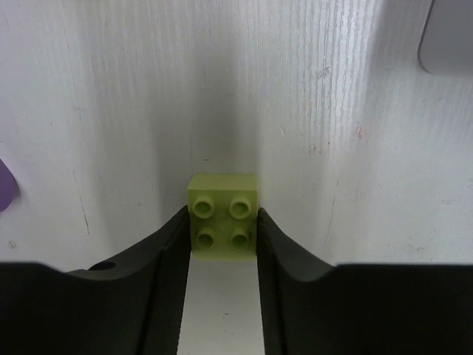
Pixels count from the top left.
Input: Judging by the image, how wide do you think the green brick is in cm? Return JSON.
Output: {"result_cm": 3.0}
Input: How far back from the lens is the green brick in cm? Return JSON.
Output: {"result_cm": 12.9}
